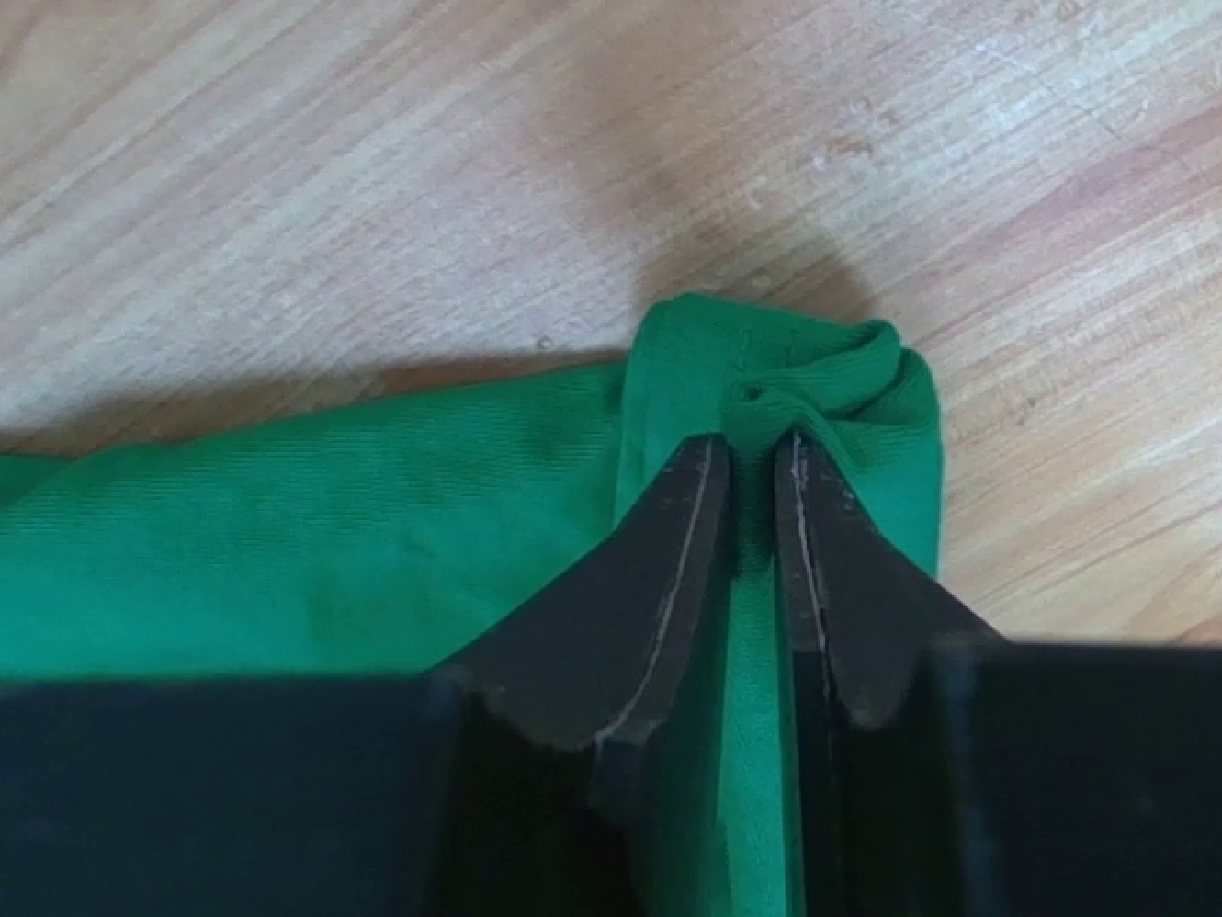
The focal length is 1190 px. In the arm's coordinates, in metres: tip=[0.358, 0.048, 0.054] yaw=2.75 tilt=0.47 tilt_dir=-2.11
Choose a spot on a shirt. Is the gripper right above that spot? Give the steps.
Shirt: pixel (142, 528)
Spot straight below the gripper: (734, 381)
Gap right in the image ≈ -0.092 m
Gap up in the image ≈ -0.024 m
Image right, in the arm's axes = (cos(yaw), sin(yaw)) = (cos(2.75), sin(2.75)) = (-0.924, 0.382)
Image up, in the arm's axes = (-sin(yaw), cos(yaw)) = (-0.382, -0.924)
Move = gap right × image right + gap up × image up = -0.092 × (-0.924, 0.382) + (-0.024) × (-0.382, -0.924) = (0.094, -0.013) m
New position = tip + move = (0.358, 0.048) + (0.094, -0.013) = (0.452, 0.035) m
Length of the move = √(0.094² + (-0.013)²) = 0.095 m
Lined up (within 0.02 m)? 0.095 ≥ 0.02, so no
